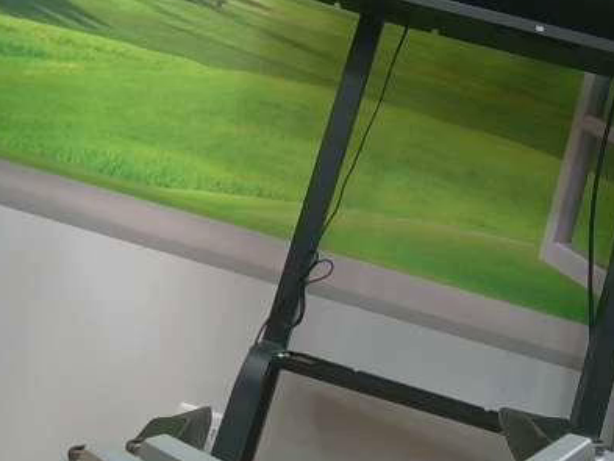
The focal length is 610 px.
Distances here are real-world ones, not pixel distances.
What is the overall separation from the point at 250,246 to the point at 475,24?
0.543 m

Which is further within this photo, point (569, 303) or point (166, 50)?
point (166, 50)

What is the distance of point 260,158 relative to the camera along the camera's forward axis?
1.186 metres

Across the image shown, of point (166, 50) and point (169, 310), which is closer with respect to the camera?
point (169, 310)

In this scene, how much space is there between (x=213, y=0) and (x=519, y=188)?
0.698m

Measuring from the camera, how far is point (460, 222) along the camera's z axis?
1145 mm

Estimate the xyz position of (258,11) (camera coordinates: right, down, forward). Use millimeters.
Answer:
(-94, -426, 1236)

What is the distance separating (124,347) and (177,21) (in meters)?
0.644

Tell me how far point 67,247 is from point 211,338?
1.073ft

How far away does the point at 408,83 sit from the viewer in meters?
1.195

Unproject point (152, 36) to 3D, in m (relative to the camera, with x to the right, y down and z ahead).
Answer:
(-0.303, -0.378, 1.239)

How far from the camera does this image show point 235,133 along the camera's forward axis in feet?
3.927

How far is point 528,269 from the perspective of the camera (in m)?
1.123

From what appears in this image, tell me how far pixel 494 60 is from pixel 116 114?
0.738m

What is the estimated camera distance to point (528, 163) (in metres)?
1.156

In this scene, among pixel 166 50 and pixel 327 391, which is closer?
pixel 327 391

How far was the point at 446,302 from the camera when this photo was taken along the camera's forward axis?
1121mm

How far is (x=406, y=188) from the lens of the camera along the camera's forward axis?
116.1 centimetres

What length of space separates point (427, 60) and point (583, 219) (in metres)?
0.425

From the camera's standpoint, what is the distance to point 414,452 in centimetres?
108.0

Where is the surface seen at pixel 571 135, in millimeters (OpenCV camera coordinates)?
(502, -180, 1161)
